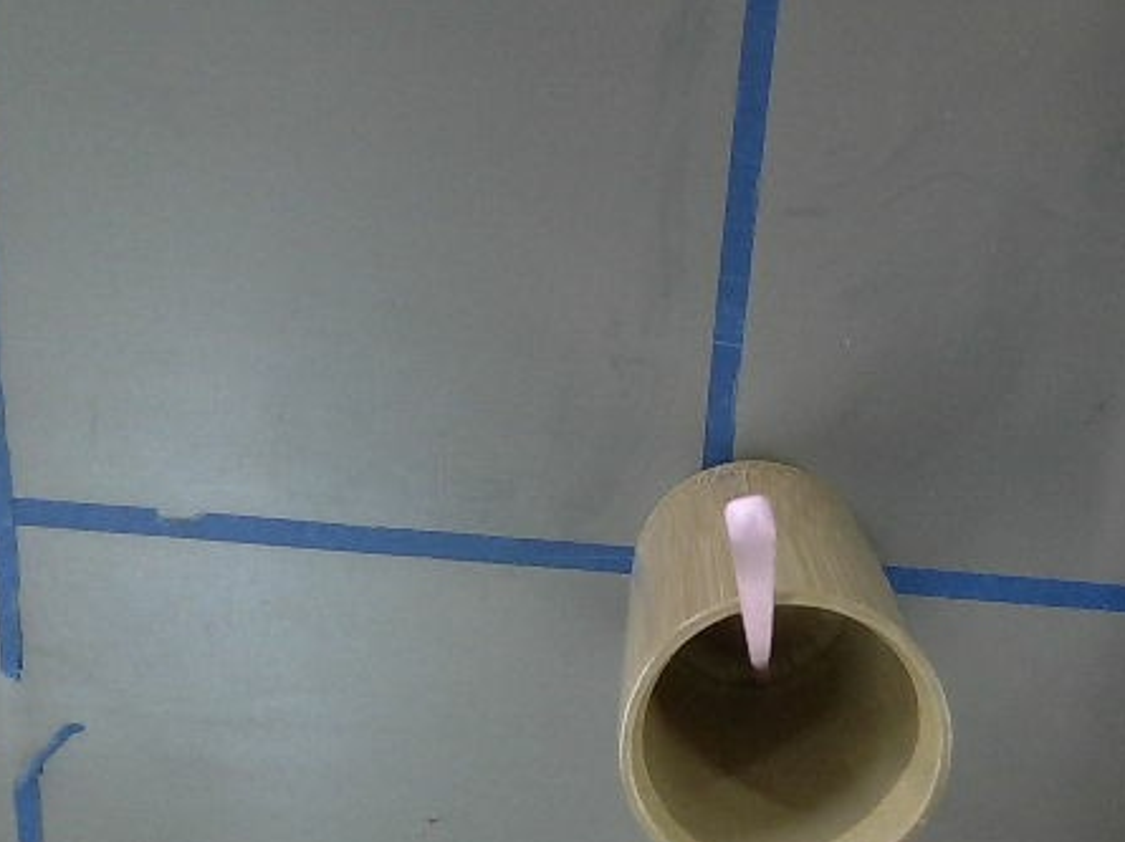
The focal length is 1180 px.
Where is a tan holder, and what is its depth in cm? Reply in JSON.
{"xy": [774, 785], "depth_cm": 33.6}
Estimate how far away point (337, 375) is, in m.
0.385
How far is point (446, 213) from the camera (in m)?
0.368
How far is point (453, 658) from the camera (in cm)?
41.7
